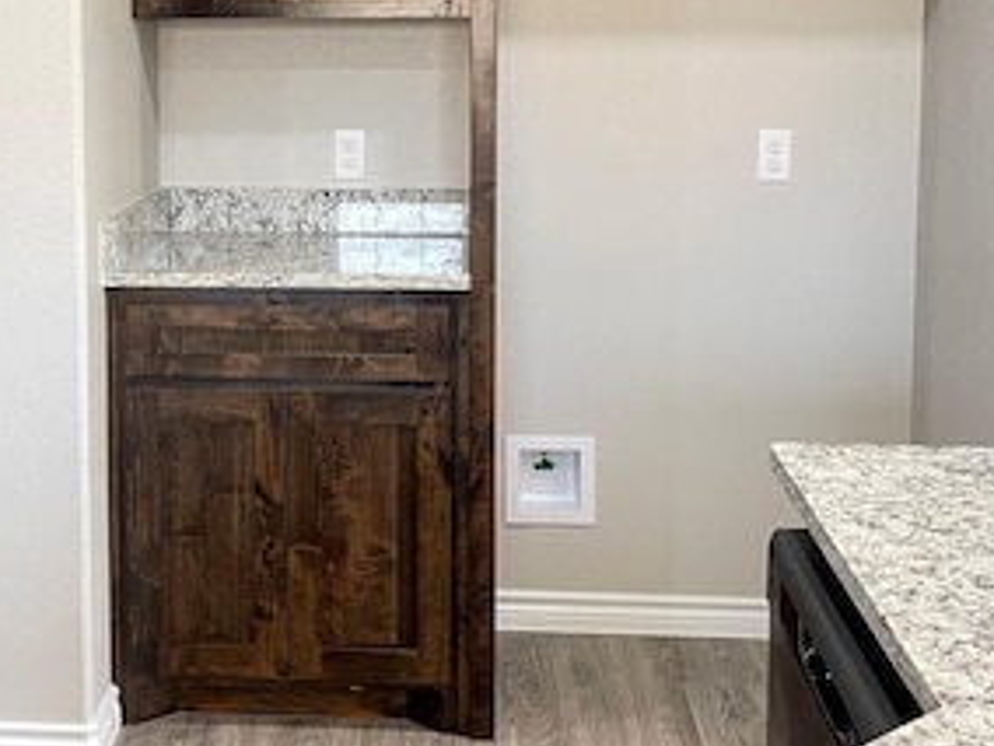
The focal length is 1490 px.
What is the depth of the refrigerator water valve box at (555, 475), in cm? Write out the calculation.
Edges: (504, 479), (596, 479)
Real span: about 21.0 cm
Span in pixels = 596 - 504 = 92 px
Distance from the camera = focal length * real span / span in pixels = 1490 * 21.0 / 92 = 340.1 cm
